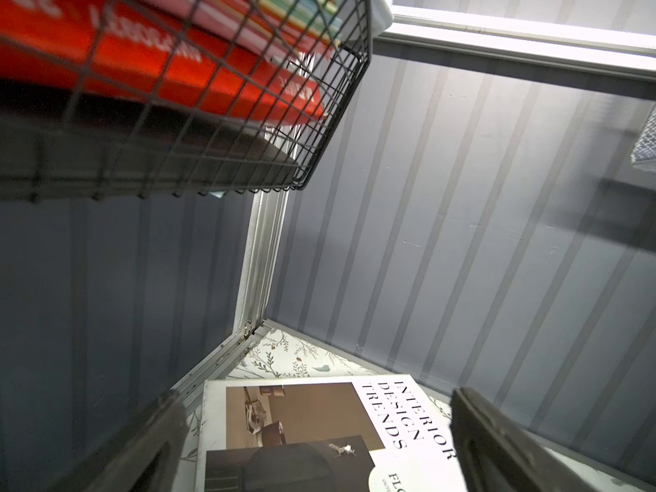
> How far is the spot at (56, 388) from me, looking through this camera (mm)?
198 millimetres.
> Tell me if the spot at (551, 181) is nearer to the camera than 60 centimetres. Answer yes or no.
Yes.
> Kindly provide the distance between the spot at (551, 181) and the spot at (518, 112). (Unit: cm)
9.6 centimetres.
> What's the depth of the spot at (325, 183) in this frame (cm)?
45.6 centimetres.
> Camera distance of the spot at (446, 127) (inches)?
15.6 inches.
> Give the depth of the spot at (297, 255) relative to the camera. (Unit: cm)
49.3 centimetres.
